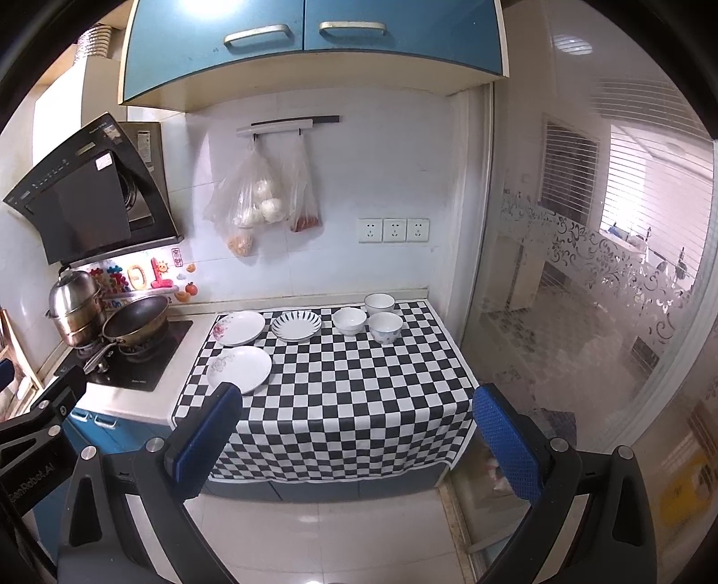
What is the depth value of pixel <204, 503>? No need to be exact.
0.92m.

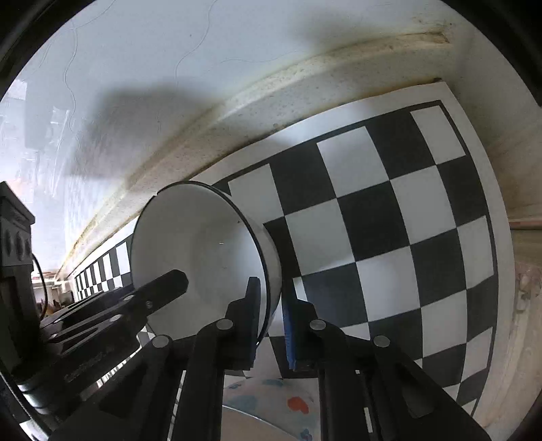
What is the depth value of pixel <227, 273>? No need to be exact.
0.16m.

